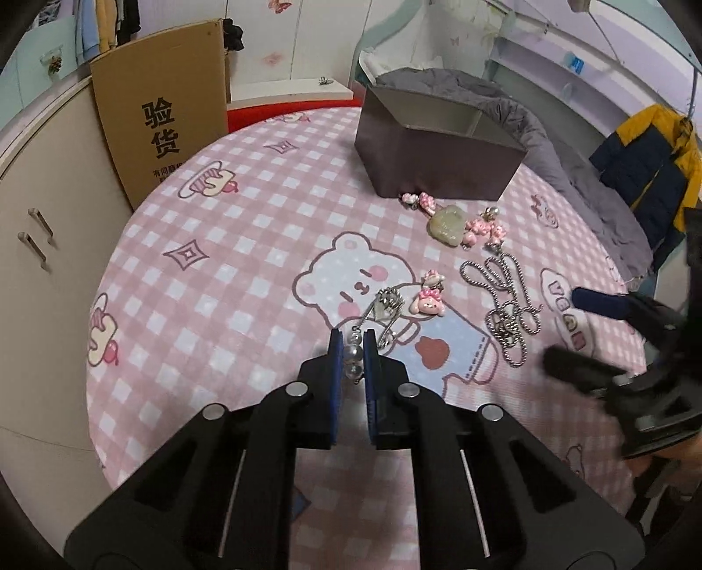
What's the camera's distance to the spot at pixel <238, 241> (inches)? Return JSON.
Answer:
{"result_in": 6.6}
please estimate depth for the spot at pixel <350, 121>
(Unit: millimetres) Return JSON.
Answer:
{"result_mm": 292}
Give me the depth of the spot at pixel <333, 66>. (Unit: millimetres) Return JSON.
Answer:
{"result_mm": 1273}
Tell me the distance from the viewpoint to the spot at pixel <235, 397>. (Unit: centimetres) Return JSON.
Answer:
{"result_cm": 11.4}
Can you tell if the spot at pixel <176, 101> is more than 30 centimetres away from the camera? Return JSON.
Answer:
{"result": true}
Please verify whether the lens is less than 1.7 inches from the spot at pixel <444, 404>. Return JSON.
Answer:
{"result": false}
